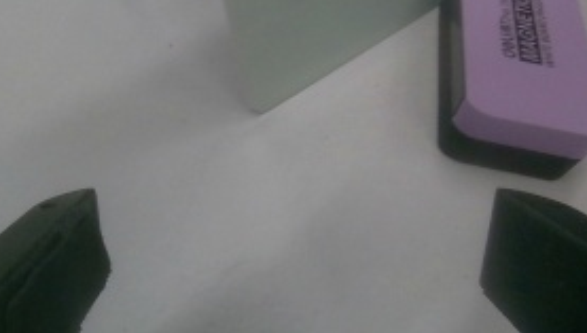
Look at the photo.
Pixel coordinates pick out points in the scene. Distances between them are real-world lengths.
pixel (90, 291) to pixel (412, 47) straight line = 18.8 centimeters.
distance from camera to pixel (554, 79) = 18.0 centimeters.
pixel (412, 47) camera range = 22.5 centimeters.
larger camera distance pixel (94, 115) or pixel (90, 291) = Pixel (94, 115).
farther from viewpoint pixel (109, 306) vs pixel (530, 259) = Pixel (109, 306).
